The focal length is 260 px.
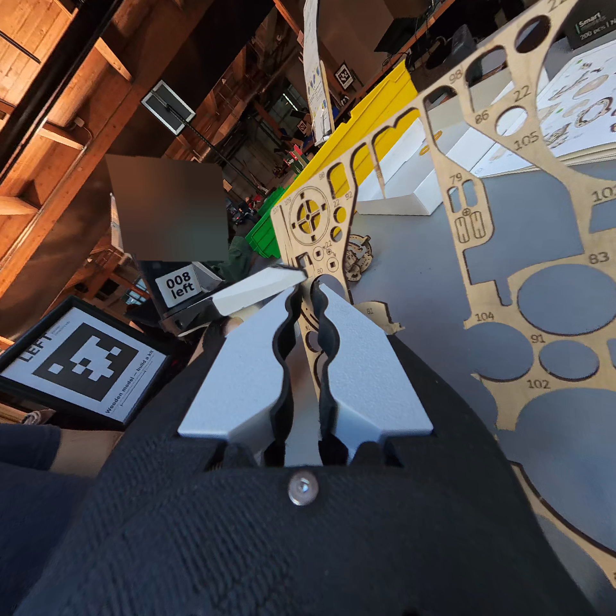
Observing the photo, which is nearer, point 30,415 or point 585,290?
point 585,290

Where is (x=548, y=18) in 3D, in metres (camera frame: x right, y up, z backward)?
(0.066, 0.079, -0.070)

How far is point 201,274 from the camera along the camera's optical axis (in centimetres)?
60.1

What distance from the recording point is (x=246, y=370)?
8.1 centimetres

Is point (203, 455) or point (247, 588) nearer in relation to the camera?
point (247, 588)

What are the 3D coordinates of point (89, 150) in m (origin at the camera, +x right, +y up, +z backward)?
(-3.389, 2.431, -4.000)

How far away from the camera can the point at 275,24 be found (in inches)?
193.80

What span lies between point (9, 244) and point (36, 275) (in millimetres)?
562

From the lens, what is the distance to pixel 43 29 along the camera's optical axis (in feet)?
8.787

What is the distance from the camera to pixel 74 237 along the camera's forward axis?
14.647 ft

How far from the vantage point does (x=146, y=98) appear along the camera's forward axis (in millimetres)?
1969

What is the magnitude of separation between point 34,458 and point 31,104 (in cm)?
412.3

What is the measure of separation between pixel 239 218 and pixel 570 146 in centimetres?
113.0

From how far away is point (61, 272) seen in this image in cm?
459.4

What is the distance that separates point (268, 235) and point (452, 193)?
547 millimetres

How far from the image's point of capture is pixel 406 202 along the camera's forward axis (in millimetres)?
287

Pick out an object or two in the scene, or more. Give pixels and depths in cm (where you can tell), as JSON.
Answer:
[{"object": "thin laser-cut plywood sheet", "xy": [473, 233], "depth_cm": 9.7}, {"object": "white box", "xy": [416, 186]}, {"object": "green bin", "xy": [263, 233], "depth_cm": 73.4}, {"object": "framed marker card", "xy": [83, 363], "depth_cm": 64.9}]

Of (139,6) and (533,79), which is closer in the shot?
(533,79)
